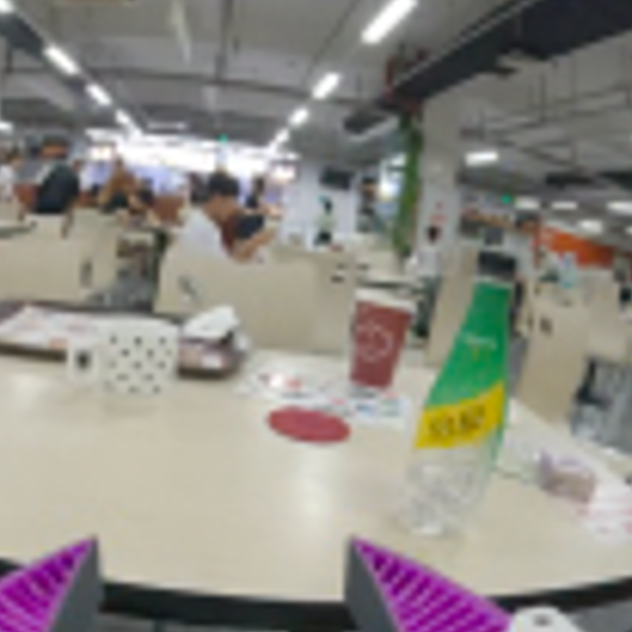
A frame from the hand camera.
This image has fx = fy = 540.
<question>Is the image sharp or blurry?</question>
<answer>Blurry and low resolution.</answer>
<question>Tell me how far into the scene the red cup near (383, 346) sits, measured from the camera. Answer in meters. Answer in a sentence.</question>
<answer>It's roughly 0.74 m from the lens.</answer>
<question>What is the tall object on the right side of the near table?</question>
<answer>Bottle</answer>
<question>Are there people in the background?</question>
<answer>Yes, several people.</answer>
